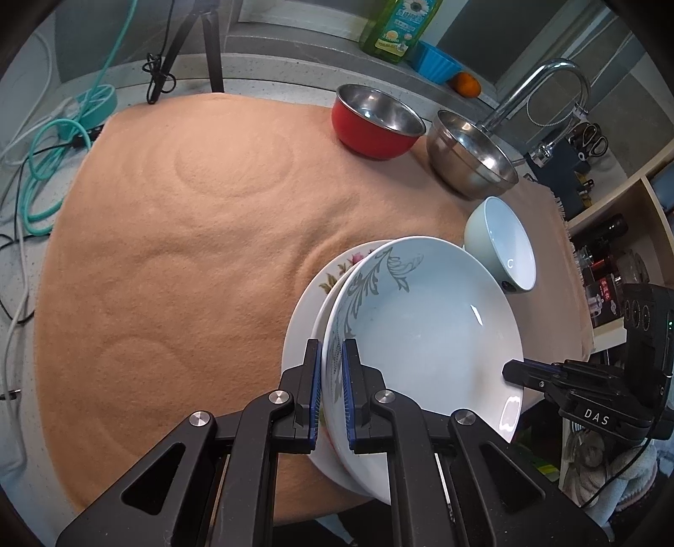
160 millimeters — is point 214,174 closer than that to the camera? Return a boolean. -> False
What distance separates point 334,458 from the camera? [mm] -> 112 millimeters
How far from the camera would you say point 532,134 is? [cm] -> 49.4 centimeters
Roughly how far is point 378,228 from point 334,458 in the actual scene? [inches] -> 7.5 inches
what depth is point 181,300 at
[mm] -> 157 millimeters
